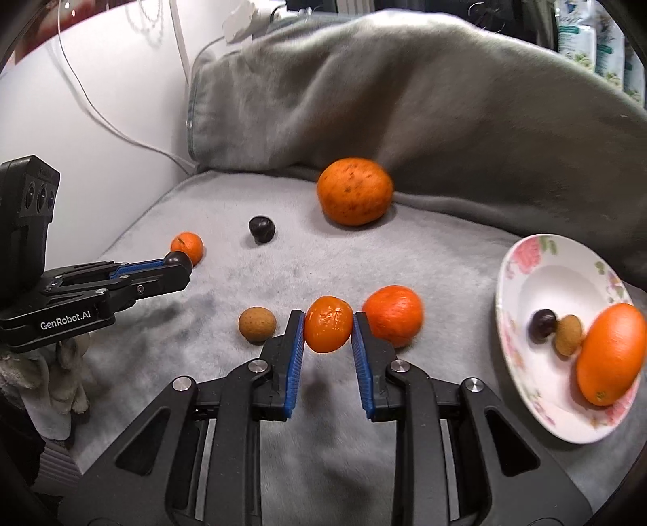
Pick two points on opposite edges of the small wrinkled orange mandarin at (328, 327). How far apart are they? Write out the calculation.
Real size ≈ 2.9 cm
Endpoints: (328, 295), (328, 353)
Size in pixels = 353 - 295 = 58 px
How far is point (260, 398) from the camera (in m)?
0.066
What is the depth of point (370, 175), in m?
0.213
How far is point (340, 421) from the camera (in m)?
0.121
